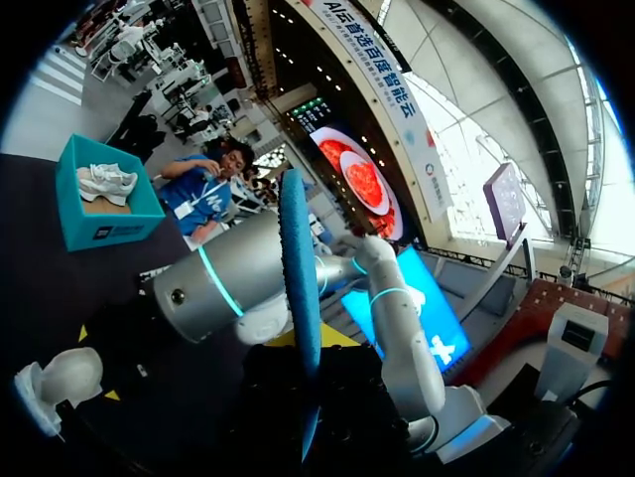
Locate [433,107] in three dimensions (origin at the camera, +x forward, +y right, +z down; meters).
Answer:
(4.439, 3.407, -3.926)

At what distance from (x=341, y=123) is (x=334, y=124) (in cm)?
23.8

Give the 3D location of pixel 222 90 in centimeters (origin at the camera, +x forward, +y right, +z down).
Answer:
(506.9, -305.7, -501.9)

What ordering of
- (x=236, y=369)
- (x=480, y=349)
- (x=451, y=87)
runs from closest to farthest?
(x=236, y=369) → (x=480, y=349) → (x=451, y=87)

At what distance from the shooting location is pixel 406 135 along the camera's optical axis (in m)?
5.14

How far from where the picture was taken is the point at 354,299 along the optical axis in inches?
55.30

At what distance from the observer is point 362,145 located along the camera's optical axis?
6131 millimetres

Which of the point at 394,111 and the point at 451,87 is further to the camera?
the point at 394,111

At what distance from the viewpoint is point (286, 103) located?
605.9 cm

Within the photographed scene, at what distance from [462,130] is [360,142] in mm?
3290

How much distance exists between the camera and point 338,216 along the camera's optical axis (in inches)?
262.49

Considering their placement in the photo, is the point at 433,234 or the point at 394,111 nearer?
the point at 394,111

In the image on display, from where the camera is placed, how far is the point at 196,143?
454.0 cm

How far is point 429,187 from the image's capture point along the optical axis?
5.53 m

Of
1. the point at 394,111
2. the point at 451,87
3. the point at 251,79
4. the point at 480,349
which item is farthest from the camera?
the point at 251,79

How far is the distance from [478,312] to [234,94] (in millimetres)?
8554

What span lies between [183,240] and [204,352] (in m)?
0.55

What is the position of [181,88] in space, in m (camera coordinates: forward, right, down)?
(3.356, -3.373, -3.872)

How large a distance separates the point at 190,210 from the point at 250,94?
716.3cm

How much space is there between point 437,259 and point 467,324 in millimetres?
2051

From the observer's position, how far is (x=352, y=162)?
5.99 metres

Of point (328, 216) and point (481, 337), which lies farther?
point (328, 216)

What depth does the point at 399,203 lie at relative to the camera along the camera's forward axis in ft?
20.45
